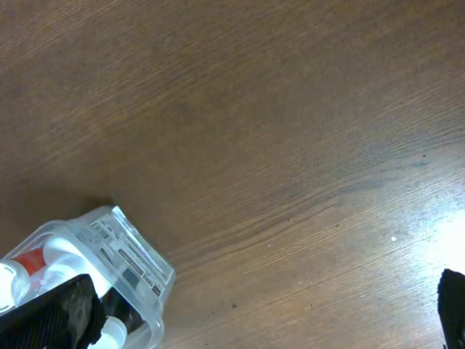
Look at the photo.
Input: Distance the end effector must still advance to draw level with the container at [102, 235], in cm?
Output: 16.6 centimeters
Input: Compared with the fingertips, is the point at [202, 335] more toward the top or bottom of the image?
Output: bottom
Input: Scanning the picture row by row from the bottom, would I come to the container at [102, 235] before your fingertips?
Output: no
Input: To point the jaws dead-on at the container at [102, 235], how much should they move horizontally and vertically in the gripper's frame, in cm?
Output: 13.4 centimeters to the left and 9.8 centimeters down
